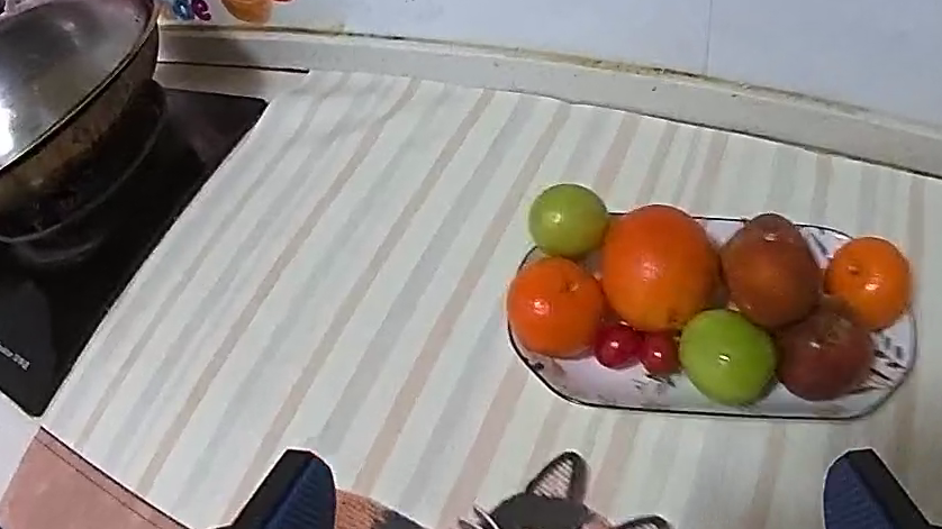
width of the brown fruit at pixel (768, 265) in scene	5.4 cm
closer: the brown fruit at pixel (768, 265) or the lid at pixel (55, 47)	the brown fruit
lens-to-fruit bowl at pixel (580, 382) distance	43.4 cm
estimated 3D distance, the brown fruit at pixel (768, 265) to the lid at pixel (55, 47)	62.3 cm
